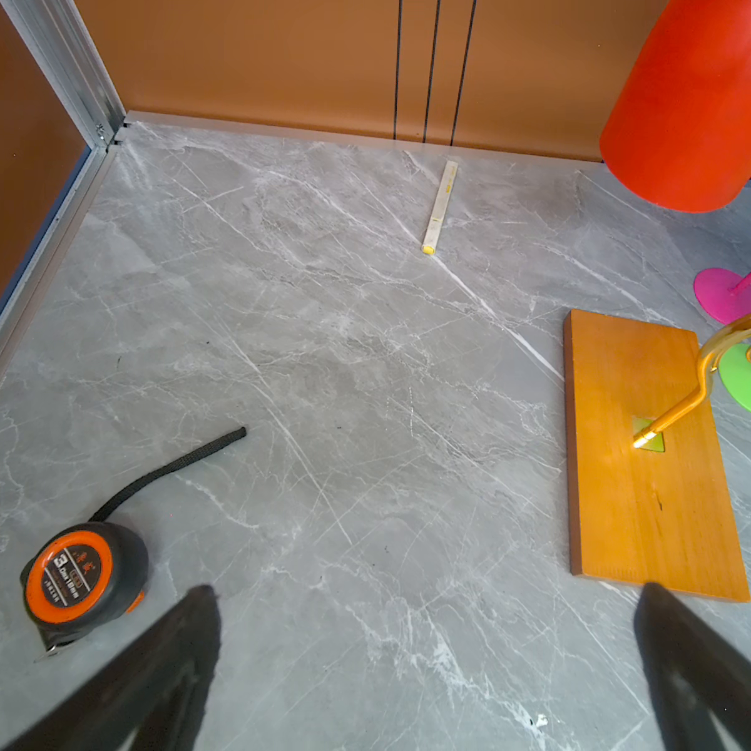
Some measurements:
Figure out whether the tape measure lies left or right of the hand. left
Along the approach vector, what's the offset from the TCP to the tape measure? [inches] Leave out the unit. 4.1
